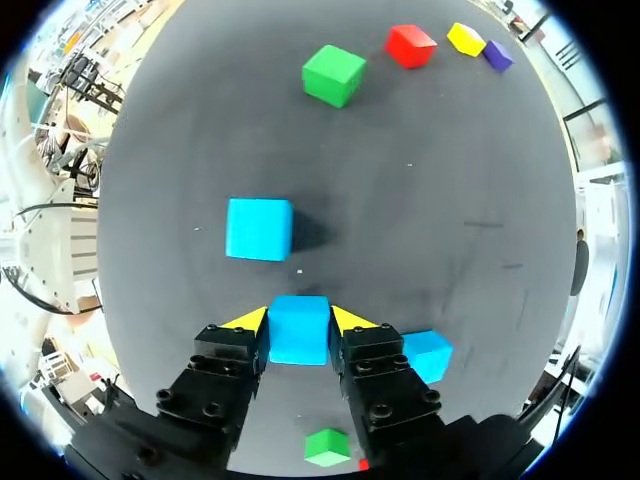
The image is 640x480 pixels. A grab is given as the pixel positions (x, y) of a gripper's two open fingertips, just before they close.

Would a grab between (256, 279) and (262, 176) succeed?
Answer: Yes

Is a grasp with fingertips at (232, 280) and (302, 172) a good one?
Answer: Yes

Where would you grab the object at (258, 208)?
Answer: [[226, 225], [310, 232]]

